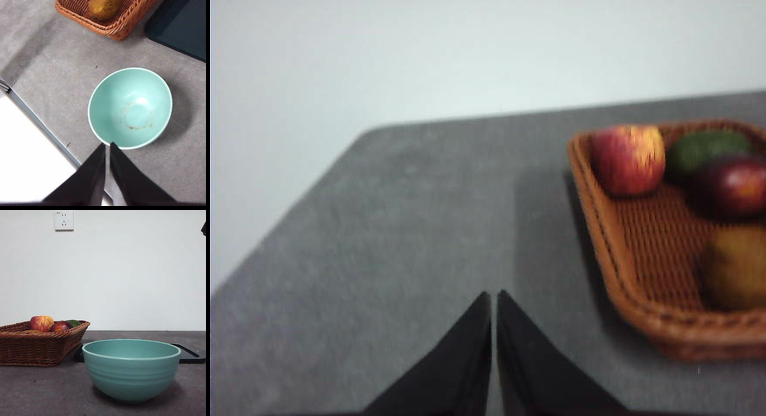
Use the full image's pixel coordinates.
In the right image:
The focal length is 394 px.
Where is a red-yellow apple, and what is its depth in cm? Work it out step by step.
Pixel: (629, 160)
Opposite edges: (625, 125), (630, 195)
Apparent span = √((630 − 625)² + (195 − 125)²) = 70 px
Real span ≈ 7.1 cm
Distance from the camera = focal length × real span / apparent span = 394 × 7.1 / 70 = 40.0 cm
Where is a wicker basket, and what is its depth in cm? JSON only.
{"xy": [618, 251], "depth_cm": 26.1}
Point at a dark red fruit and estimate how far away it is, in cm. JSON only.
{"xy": [734, 186], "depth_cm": 32.5}
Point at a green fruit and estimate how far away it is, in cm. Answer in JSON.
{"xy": [704, 148], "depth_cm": 38.2}
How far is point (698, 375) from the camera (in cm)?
24.4
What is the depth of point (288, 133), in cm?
74.5
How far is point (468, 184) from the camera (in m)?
0.499
